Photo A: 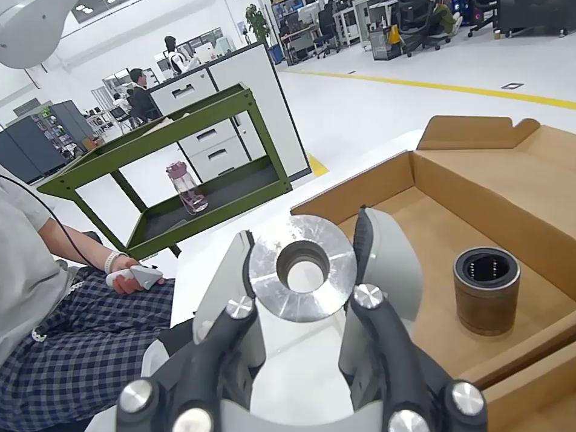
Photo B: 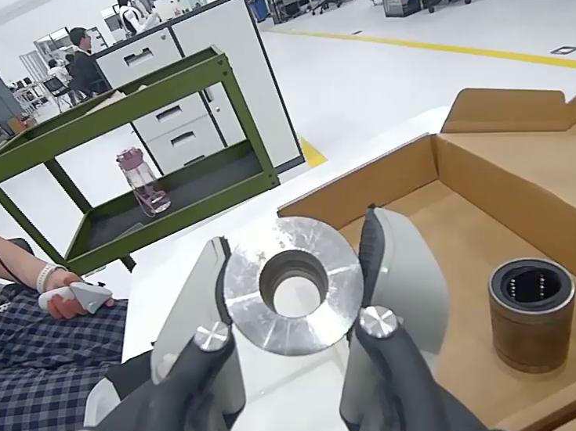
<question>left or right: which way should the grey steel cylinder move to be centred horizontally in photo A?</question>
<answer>left</answer>
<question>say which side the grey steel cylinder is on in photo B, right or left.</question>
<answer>right</answer>
